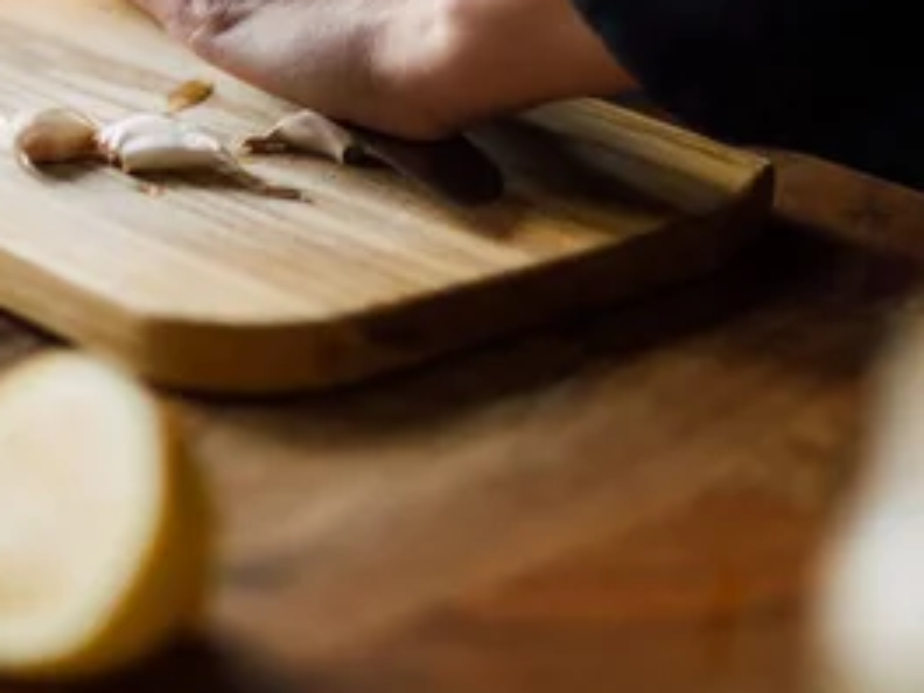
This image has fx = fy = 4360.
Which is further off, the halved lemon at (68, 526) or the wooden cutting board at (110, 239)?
wooden cutting board
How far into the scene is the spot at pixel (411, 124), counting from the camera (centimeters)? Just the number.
116
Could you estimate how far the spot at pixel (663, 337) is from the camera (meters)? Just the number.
1.10
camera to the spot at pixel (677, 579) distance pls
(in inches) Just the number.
38
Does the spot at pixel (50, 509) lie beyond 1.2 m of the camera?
No.
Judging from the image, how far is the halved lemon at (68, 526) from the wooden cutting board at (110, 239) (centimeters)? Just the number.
20
